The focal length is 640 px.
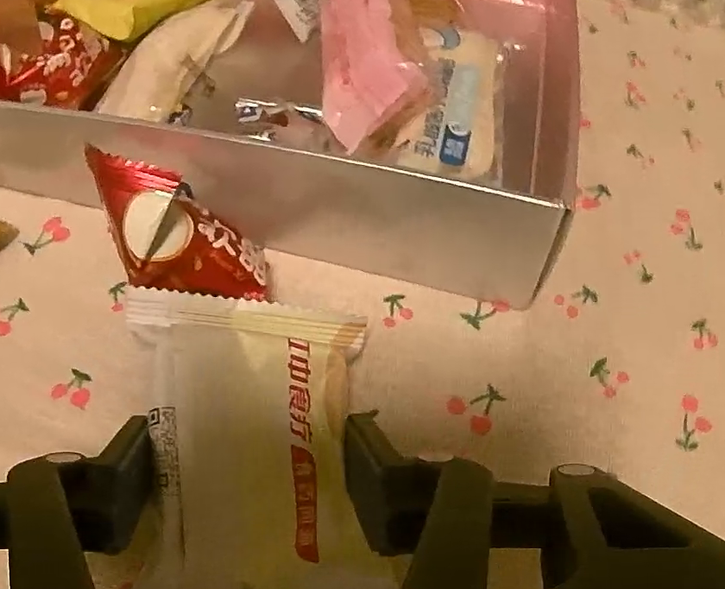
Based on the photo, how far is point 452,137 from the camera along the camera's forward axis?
20.1cm

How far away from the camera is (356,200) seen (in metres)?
0.178

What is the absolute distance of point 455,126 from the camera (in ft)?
0.668

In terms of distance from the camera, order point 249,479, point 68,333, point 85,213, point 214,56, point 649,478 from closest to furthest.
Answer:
point 249,479
point 649,478
point 68,333
point 85,213
point 214,56

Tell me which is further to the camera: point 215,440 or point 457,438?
point 457,438

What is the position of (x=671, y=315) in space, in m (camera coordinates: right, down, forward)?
(0.105, 0.008, 0.199)

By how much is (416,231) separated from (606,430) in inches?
3.15

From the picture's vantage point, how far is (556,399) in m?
0.181

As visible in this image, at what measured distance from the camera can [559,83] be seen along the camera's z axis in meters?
0.219

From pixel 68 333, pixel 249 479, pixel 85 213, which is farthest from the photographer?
pixel 85 213

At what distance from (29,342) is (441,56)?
179mm

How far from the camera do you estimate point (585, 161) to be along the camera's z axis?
0.239 m

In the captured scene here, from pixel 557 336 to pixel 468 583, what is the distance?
13.7 centimetres

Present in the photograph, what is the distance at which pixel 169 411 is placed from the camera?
129 mm

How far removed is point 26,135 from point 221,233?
8.7 cm

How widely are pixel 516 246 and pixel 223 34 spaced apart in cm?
16.1

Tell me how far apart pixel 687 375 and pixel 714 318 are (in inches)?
1.10

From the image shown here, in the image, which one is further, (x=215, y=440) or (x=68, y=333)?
(x=68, y=333)

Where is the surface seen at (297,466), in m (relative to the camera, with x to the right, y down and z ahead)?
(-0.013, 0.036, 0.132)

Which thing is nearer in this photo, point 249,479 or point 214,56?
point 249,479

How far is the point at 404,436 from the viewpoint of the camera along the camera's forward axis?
173 millimetres

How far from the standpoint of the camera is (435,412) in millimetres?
178

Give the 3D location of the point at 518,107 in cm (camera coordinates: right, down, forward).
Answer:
(6.6, -7.6, 25.5)
